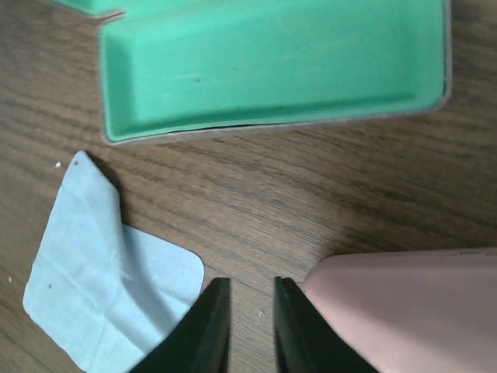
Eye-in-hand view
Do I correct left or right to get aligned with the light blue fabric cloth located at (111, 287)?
left
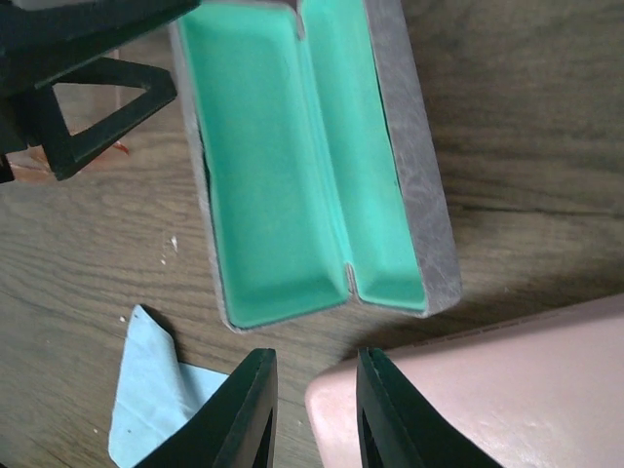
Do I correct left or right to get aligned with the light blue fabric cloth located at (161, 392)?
left
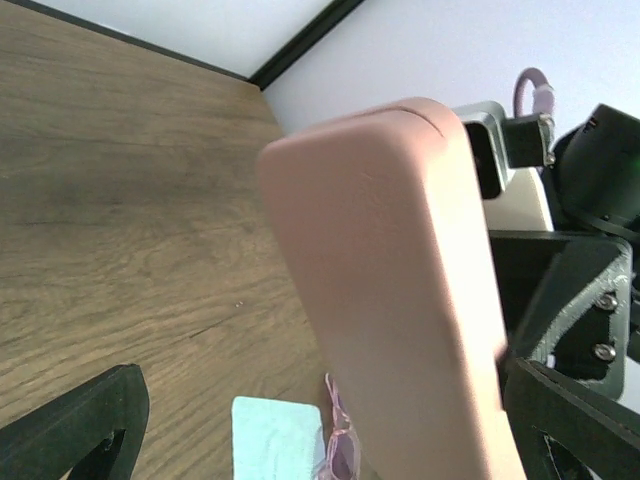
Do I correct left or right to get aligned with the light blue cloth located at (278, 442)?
left
